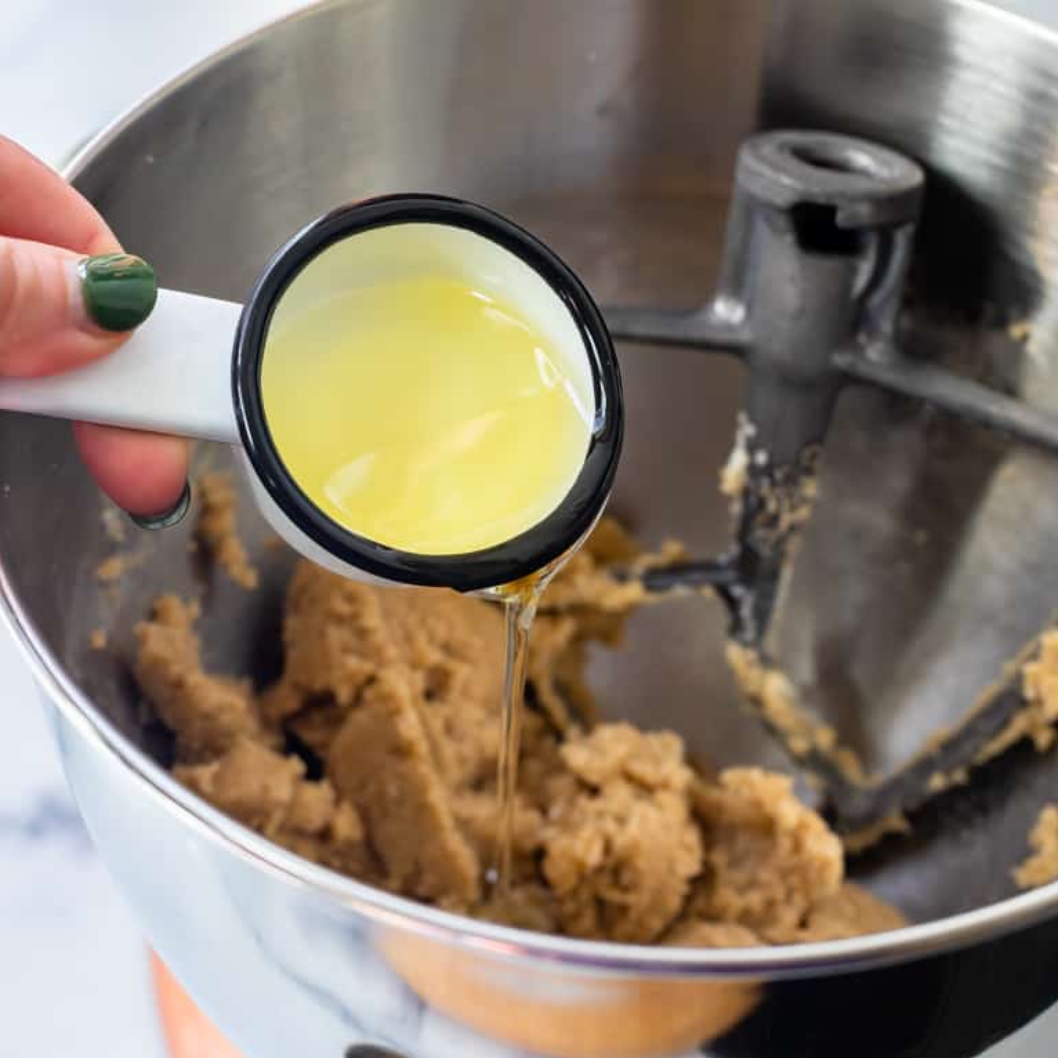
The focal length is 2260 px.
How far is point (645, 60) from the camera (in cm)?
41.6
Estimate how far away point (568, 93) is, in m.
0.42
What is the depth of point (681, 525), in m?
0.46
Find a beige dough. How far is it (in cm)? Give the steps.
Location: (441, 771)
Edge pixels: (136, 638), (898, 916)
Span in pixels = √((898 - 136)² + (916 - 638)²) = 811 px
Real span ≈ 14.4 cm
Distance from the camera = focal length × real span / span in pixels = 2260 × 14.4 / 811 = 40.1 cm
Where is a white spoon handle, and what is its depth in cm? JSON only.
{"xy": [107, 387], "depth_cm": 30.7}
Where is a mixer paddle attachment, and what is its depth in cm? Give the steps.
Location: (796, 380)
Edge pixels: (786, 131), (915, 807)
Span in pixels = √((915 - 786)² + (807 - 131)²) = 688 px
Real span ≈ 12.7 cm
Distance from the camera = focal length × real span / span in pixels = 2260 × 12.7 / 688 = 41.7 cm
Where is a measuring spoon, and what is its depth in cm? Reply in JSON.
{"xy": [231, 366], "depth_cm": 30.8}
